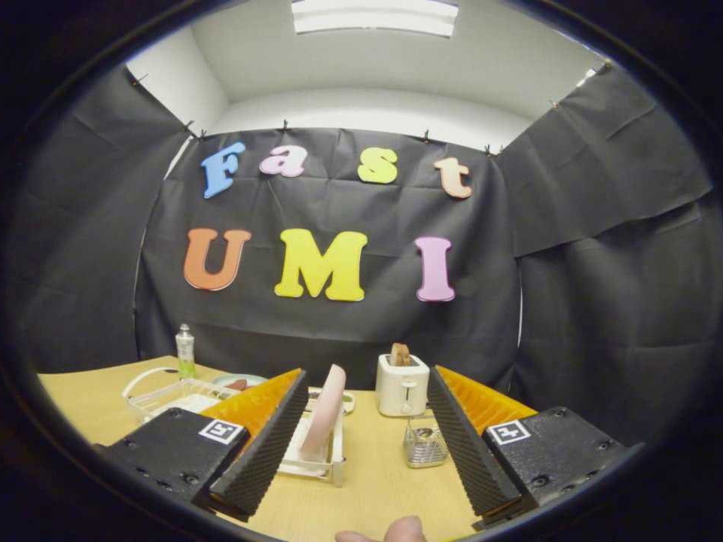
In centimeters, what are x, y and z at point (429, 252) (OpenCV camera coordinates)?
(28.2, -8.9, 98.0)

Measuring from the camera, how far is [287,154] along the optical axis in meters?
1.038

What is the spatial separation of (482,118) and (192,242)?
1.977 metres

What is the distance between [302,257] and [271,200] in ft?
1.102

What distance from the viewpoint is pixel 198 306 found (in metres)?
0.827

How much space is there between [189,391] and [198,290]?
54.1 cm

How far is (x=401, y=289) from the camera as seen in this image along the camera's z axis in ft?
3.047

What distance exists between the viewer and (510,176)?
3.375 ft

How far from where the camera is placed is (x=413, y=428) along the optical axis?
0.329 metres

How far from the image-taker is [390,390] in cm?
51.4

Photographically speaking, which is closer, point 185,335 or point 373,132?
point 185,335

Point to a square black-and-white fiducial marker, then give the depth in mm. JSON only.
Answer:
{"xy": [221, 430], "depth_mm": 57}

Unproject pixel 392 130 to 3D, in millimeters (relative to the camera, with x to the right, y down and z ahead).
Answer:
(168, -927, 1161)

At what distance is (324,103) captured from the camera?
1171mm

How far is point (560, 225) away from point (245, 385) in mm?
1298

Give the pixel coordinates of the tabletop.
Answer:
[373,482]

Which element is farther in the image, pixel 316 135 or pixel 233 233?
pixel 316 135

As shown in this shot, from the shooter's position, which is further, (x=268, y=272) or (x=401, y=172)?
(x=401, y=172)

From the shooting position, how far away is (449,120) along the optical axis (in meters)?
1.227
